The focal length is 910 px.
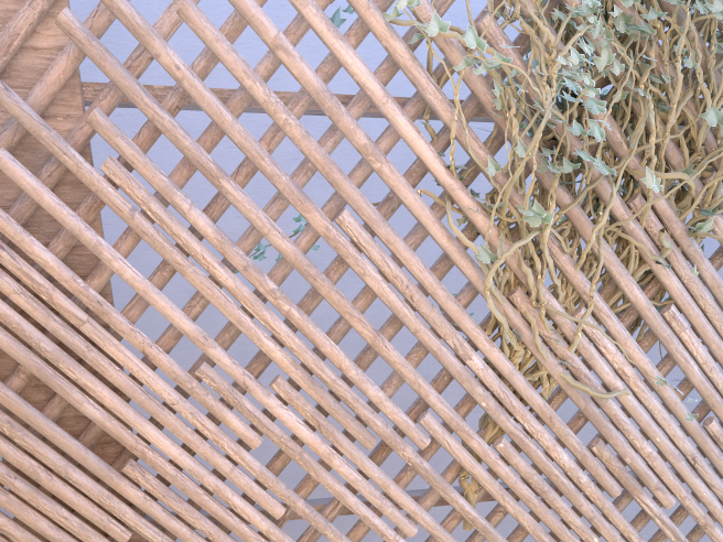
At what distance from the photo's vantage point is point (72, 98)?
191cm

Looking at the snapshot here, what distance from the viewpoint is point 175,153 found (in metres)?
3.34

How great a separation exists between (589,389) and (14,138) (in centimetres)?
118

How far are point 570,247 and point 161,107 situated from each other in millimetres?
862

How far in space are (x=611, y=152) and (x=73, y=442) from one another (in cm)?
124

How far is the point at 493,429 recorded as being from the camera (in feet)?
6.74

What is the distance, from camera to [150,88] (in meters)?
1.96

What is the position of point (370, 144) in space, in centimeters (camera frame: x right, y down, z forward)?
(2, -21, 195)

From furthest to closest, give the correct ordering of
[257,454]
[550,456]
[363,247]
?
[257,454], [550,456], [363,247]

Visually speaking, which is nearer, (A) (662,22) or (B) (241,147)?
(B) (241,147)

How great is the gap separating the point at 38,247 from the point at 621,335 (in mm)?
1178

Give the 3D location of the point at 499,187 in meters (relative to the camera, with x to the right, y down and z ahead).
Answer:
(0.27, -0.15, 2.01)

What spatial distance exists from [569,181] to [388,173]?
0.42 m

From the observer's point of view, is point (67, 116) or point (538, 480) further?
point (538, 480)

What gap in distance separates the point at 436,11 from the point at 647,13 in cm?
42

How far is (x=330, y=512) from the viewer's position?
198 centimetres

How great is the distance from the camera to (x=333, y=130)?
200 centimetres

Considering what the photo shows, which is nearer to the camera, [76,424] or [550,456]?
[76,424]

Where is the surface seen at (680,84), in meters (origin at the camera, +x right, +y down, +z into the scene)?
(0.62, -0.34, 2.03)

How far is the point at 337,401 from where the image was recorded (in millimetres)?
1934

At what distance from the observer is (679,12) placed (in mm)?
2114

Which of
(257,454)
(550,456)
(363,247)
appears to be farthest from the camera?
(257,454)

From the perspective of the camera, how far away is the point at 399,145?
3448 mm
